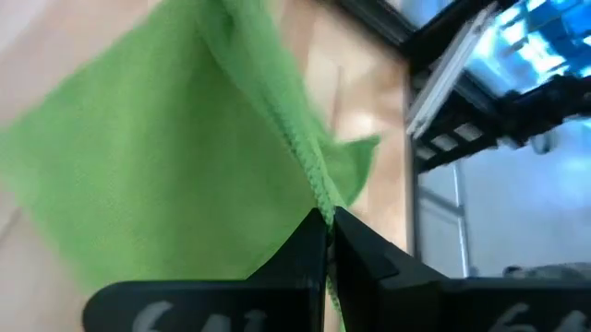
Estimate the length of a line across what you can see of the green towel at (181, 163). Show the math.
Physical size ≈ 21.7 cm
Edges: (65, 256), (297, 72)
Size in the image = √((297 - 65)² + (256 - 72)²) = 296 px
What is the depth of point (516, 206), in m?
2.241
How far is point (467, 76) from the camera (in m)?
0.448
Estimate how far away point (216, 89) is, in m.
0.223
